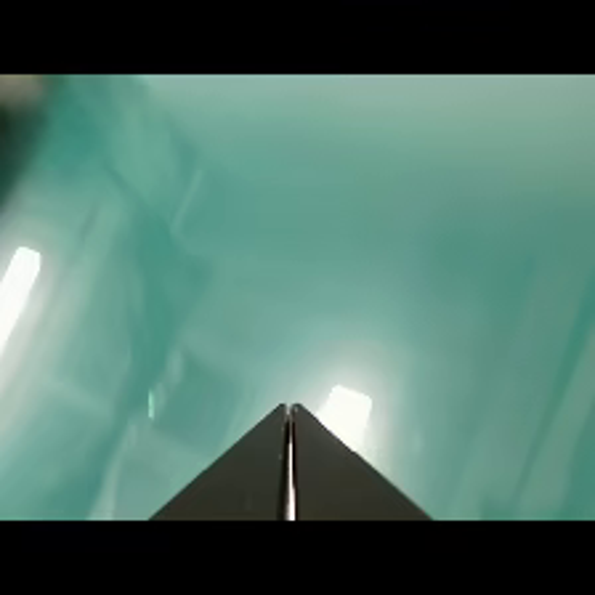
### I'd like the distance from the camera to the point at <317, 492>.
approx. 125 millimeters

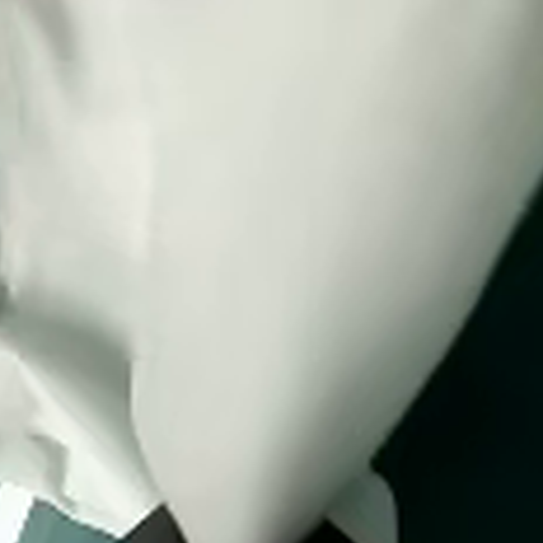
### I'd like the distance from the camera to the point at <507, 535>.
approx. 274 millimeters

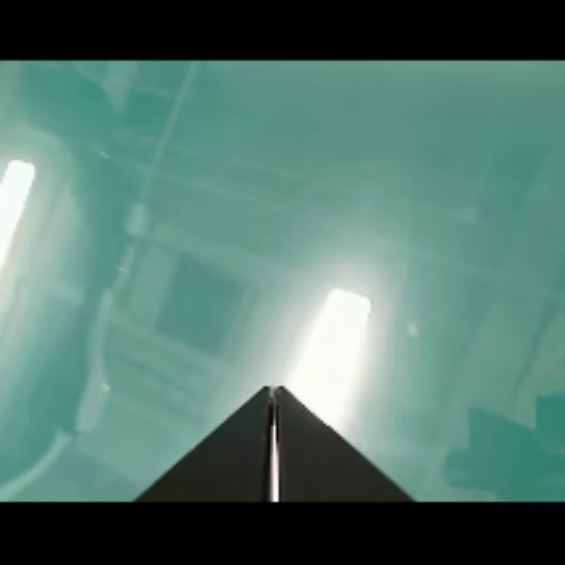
### I'd like the distance from the camera to the point at <332, 440>.
approx. 130 millimeters

